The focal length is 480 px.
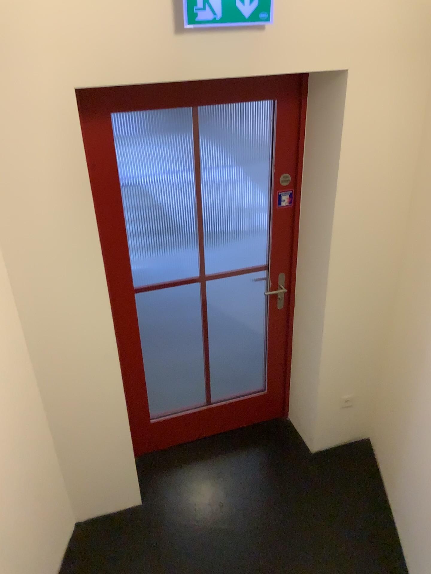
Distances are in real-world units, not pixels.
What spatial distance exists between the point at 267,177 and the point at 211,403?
4.92 feet

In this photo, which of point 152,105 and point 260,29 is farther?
point 152,105

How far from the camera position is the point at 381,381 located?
8.63 ft

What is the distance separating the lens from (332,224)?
2.19 meters

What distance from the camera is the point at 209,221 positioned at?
3990mm

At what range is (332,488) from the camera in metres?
2.65

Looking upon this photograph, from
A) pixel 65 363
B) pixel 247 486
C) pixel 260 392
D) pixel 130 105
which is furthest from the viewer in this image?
pixel 260 392

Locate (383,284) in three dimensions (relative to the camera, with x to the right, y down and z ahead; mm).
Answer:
(862, 20, 2445)

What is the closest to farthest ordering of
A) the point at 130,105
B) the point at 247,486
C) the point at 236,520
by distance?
the point at 130,105 → the point at 236,520 → the point at 247,486

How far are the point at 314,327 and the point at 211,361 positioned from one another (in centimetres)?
136

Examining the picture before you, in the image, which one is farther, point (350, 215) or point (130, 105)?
point (350, 215)

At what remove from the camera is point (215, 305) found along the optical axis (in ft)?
13.5

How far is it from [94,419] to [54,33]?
1.61m

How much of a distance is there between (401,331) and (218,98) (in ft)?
4.62

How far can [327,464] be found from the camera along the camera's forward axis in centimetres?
281

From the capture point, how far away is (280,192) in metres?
2.43

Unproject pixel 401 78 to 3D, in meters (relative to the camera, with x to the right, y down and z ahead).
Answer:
(0.76, -0.82, 1.94)

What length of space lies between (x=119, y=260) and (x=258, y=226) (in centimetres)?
146

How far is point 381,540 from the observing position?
7.84ft

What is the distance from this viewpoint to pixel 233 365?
144 inches

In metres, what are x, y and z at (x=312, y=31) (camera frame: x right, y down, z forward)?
(0.36, -0.91, 1.75)

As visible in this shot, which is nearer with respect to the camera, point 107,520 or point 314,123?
point 314,123

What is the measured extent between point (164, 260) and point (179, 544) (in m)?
2.49
